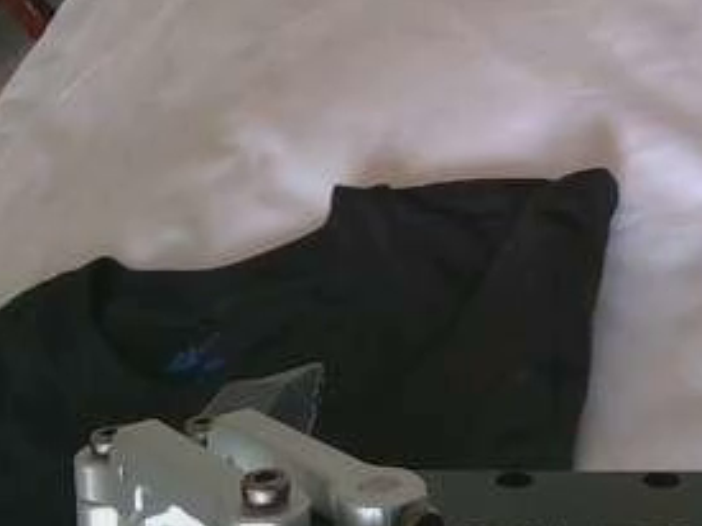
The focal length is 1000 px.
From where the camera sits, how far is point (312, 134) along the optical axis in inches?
21.02

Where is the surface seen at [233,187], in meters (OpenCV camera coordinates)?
(-0.061, -0.041, 0.552)

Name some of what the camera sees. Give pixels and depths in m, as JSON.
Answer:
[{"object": "shirt", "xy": [450, 274], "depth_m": 0.412}]

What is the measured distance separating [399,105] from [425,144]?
0.131ft

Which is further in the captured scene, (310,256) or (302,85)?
(302,85)

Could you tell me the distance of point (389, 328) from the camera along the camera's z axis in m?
0.42

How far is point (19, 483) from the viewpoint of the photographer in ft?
1.64

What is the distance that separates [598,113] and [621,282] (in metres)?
0.09

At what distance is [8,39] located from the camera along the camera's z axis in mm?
3620

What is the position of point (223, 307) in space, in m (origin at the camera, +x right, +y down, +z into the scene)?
(-0.058, 0.020, 0.492)

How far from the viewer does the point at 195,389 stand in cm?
47.3

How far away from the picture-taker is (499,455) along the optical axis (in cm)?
34.2

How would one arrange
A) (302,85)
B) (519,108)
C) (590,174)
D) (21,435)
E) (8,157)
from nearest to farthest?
1. (590,174)
2. (519,108)
3. (21,435)
4. (302,85)
5. (8,157)

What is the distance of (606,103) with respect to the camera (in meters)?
0.41

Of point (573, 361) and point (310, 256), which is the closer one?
point (573, 361)

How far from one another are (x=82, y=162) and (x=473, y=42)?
12.61 inches

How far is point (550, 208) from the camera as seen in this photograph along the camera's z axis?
0.39 metres

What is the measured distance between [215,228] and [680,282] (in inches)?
10.57
